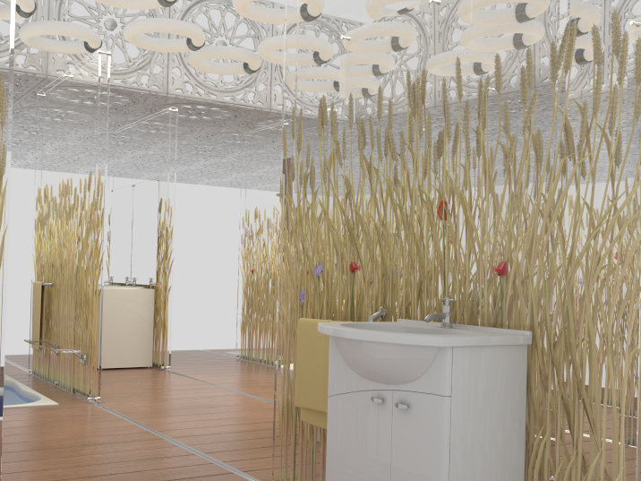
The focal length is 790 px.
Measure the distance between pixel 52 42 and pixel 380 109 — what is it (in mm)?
5280

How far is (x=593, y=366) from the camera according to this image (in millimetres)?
2157

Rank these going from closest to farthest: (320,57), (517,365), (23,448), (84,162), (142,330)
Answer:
1. (517,365)
2. (320,57)
3. (23,448)
4. (84,162)
5. (142,330)

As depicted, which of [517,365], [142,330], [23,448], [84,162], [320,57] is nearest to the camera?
[517,365]

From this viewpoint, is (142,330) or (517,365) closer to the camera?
(517,365)

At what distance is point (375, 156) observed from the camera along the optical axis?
3.00 m

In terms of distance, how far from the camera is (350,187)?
3120 mm

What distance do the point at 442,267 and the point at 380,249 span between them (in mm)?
339

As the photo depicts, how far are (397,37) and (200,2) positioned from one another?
5995 millimetres

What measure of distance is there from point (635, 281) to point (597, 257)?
0.43 ft

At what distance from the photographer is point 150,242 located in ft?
26.5

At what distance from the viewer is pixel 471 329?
2515mm

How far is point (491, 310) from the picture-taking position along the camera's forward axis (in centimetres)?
247

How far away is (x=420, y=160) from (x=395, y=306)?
1.72 ft

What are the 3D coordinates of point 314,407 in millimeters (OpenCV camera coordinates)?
(-23, 643, 3046)

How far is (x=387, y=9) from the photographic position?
298 centimetres

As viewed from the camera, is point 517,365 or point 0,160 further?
point 0,160

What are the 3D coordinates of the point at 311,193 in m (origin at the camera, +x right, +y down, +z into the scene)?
(-0.04, -0.20, 3.35)

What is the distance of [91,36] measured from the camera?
6.98m

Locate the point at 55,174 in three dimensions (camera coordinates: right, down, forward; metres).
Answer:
(-2.25, -0.56, 6.66)

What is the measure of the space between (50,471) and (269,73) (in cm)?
599

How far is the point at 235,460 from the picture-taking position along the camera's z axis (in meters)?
4.11
